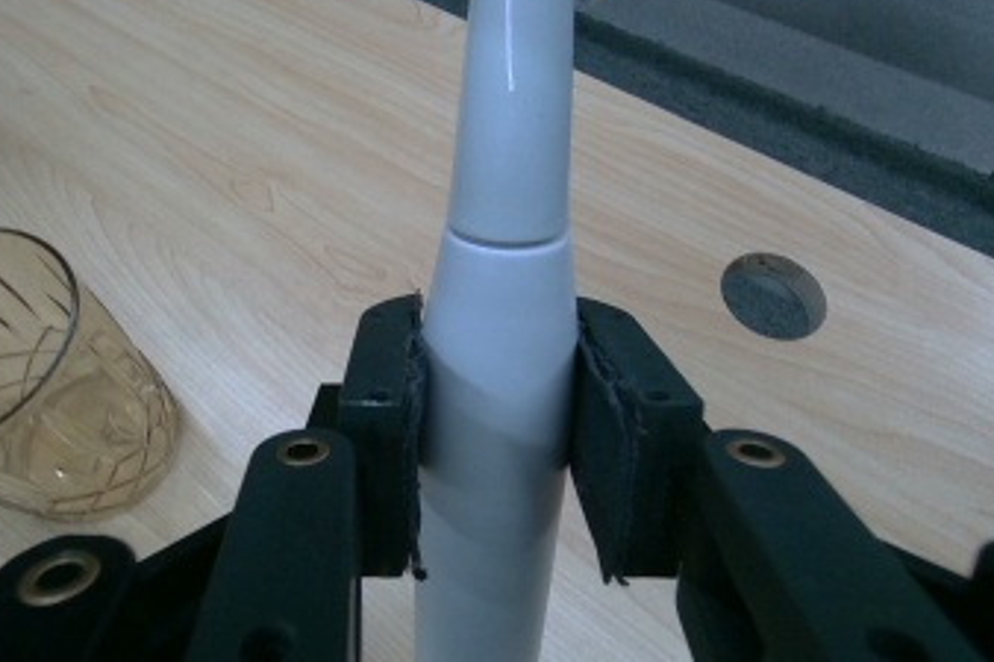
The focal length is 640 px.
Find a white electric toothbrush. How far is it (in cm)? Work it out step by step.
Position in the image: (501, 307)
Opposite edges: (428, 307), (575, 310)
Size in the image = √((575 - 428)² + (310 - 307)²) = 147 px
Physical size ≈ 2.0 cm
Depth = focal length · physical size / size in the image = 640 · 2.0 / 147 = 8.7 cm
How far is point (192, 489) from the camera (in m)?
0.26
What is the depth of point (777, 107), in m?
1.19
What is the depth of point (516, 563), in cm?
9.9
